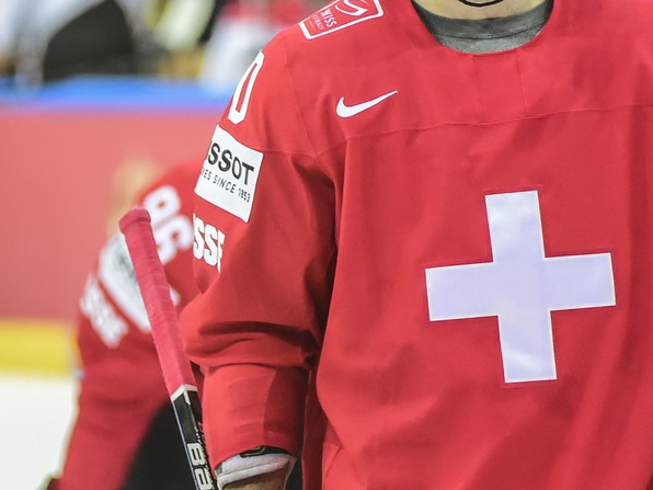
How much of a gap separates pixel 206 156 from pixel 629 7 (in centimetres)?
53

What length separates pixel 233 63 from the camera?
1978 centimetres

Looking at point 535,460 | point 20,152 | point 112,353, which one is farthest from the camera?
point 20,152

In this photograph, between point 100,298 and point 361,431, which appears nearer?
point 361,431

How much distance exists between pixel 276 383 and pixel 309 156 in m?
0.27

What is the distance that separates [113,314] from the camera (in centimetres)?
685

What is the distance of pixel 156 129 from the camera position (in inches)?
684

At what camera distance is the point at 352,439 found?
5.03 m

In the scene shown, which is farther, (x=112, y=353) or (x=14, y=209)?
(x=14, y=209)

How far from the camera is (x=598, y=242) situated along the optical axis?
5000mm

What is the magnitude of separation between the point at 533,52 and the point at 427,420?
456 millimetres

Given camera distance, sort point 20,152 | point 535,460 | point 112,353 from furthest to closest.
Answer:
point 20,152 → point 112,353 → point 535,460

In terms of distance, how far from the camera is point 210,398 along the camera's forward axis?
515cm

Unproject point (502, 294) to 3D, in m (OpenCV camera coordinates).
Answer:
(0.19, 0.05, 4.99)

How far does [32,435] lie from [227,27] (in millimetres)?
5957

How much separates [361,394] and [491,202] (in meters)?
0.26

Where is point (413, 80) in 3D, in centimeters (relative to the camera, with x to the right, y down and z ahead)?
(10, -18, 505)

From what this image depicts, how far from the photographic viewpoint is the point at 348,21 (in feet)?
17.1

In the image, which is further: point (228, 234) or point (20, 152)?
point (20, 152)

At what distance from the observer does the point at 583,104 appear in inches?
199

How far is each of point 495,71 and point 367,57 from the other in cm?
15

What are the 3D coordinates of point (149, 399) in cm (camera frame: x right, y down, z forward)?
(-27, 24, 691)

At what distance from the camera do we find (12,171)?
18.4 m
